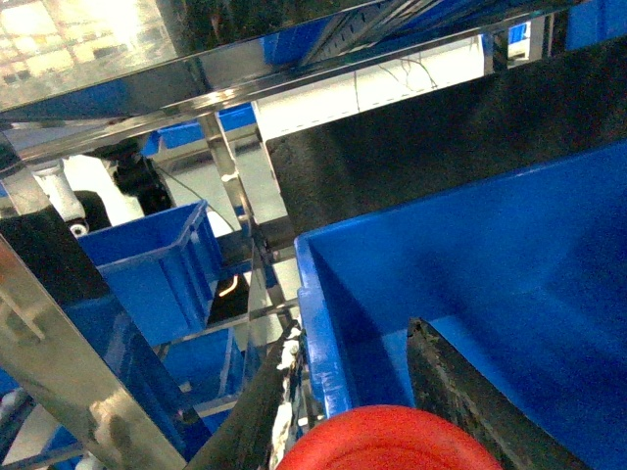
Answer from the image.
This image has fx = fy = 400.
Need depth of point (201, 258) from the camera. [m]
0.78 meters
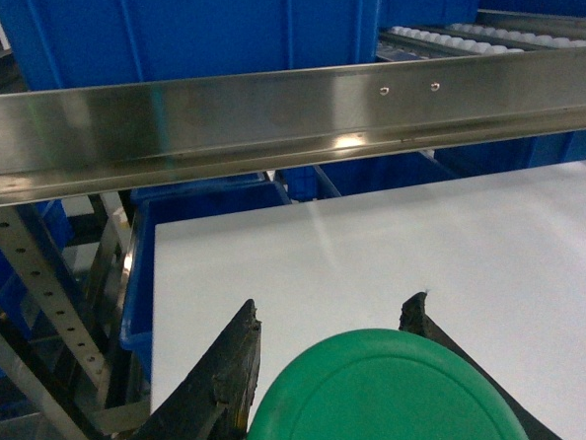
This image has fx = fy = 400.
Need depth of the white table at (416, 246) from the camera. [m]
0.46 meters
